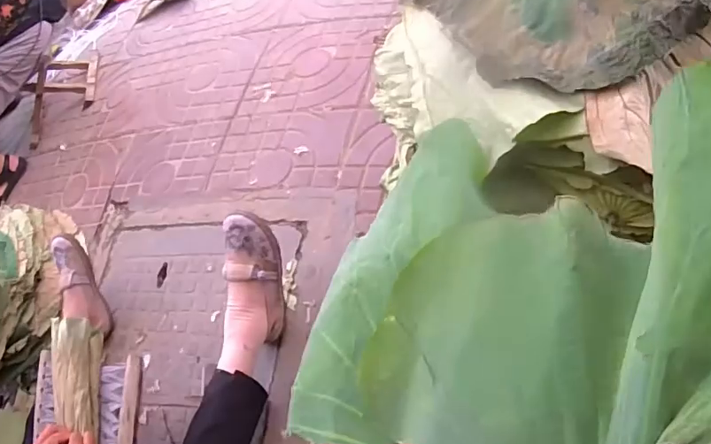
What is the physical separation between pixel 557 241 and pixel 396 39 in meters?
0.426

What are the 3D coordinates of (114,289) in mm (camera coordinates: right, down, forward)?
(-539, 111, 1125)

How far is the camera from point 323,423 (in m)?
0.413

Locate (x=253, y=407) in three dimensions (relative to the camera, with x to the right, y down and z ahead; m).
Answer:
(-0.168, 0.275, 0.810)

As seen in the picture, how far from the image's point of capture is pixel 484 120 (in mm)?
561

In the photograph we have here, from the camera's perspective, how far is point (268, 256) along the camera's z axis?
2.881ft

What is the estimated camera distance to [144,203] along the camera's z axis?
4.025 feet

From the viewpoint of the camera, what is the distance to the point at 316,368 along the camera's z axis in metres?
0.447

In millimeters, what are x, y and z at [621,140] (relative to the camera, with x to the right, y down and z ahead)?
(244, -88, 475)

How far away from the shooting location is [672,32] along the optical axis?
457 mm

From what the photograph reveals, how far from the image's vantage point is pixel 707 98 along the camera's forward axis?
0.264 m

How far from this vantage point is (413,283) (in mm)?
446

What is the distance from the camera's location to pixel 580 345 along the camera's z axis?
1.122 feet
